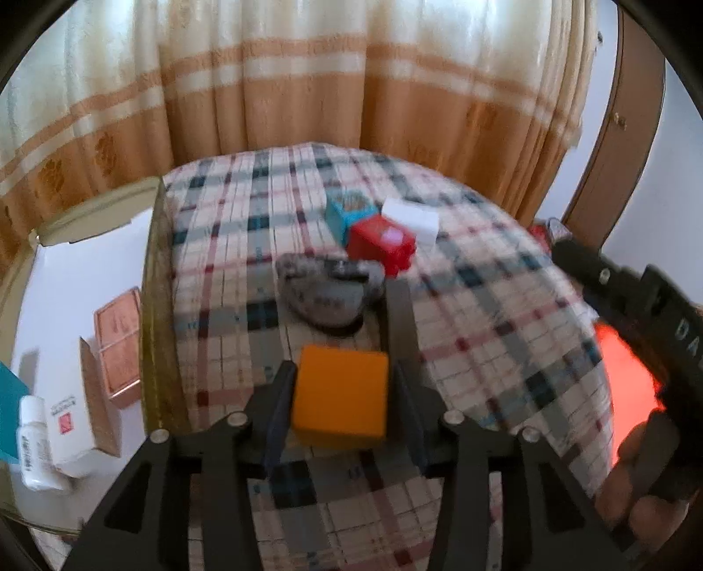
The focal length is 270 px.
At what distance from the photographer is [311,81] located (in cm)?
30.8

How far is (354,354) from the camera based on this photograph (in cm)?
11.4

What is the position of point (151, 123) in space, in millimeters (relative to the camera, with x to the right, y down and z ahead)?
(-308, -286, 277)

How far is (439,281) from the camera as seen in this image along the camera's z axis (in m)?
0.202

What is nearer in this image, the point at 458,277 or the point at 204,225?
the point at 458,277

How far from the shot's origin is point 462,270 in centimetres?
21.1

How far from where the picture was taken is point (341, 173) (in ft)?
0.985

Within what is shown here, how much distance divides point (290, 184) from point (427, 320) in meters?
0.217

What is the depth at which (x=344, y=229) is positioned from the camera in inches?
8.09

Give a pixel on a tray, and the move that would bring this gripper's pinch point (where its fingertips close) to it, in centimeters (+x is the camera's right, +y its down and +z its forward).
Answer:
(151, 307), offset (-10.4, -3.1, -1.2)

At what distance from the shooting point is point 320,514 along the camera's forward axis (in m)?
0.100

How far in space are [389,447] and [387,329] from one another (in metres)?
0.065

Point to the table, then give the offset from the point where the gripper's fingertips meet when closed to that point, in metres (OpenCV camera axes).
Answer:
(483,334), offset (0.100, -0.011, 0.041)

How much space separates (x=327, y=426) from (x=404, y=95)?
48.9 centimetres

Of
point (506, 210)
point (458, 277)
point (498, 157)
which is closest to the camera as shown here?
point (458, 277)

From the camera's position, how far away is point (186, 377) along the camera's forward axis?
14.0 centimetres

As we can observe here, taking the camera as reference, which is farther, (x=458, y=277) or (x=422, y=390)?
(x=458, y=277)

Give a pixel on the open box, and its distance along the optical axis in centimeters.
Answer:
[153, 280], 13.3 centimeters

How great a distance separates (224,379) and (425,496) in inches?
5.11

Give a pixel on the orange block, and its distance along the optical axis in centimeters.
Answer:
(340, 395), 10.3 centimeters

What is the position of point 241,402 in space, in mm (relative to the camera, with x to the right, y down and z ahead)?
(-57, 57, 135)
